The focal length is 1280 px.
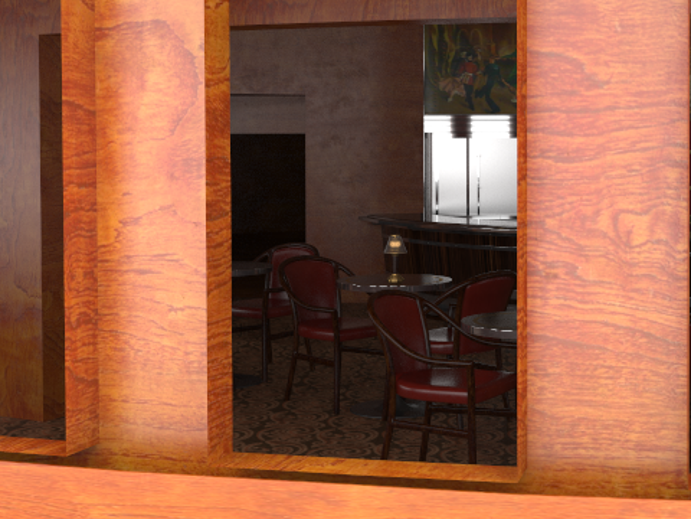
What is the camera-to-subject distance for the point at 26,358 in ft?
23.3

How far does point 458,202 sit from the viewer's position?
15.4 metres

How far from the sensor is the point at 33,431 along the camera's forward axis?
682cm

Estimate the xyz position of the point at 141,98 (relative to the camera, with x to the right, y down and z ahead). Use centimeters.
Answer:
(-57, -45, 366)

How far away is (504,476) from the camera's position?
331 cm

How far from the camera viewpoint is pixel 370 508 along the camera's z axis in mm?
3305

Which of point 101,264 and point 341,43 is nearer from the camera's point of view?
point 101,264

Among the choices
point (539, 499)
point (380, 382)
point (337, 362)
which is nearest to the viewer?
point (539, 499)

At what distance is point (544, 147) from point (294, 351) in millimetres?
4269

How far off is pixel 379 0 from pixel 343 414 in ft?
7.67

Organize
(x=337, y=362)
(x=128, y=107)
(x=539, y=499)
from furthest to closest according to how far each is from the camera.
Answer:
(x=337, y=362) > (x=128, y=107) > (x=539, y=499)

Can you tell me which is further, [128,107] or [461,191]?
[461,191]

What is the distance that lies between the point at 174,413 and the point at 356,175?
11446mm

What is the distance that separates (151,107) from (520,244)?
114 cm

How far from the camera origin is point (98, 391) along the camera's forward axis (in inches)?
149

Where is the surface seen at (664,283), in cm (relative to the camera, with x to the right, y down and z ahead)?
(82, 6, 325)

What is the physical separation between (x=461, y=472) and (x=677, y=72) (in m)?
1.18

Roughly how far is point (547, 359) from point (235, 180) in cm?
2472

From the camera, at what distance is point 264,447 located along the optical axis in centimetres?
634

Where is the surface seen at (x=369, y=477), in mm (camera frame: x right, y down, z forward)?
(68, 591, 3524)

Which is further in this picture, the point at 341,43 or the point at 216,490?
the point at 341,43

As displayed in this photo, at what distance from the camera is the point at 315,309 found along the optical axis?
279 inches

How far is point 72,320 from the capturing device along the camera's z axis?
3.65 metres
